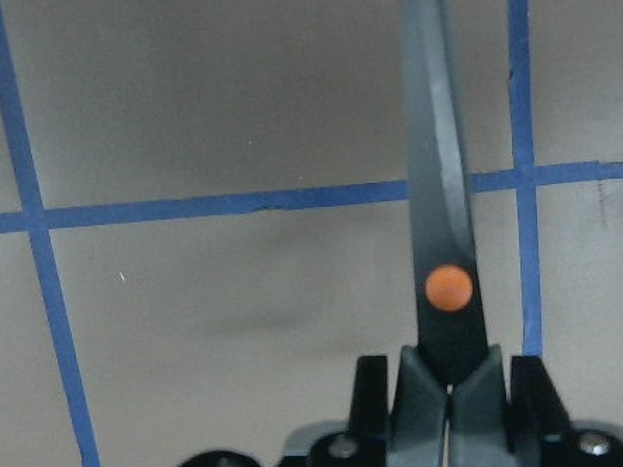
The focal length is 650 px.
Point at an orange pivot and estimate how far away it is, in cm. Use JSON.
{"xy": [447, 290], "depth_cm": 14.3}
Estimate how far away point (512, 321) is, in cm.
32.6
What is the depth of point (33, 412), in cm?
33.1
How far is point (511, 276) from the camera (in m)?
0.32
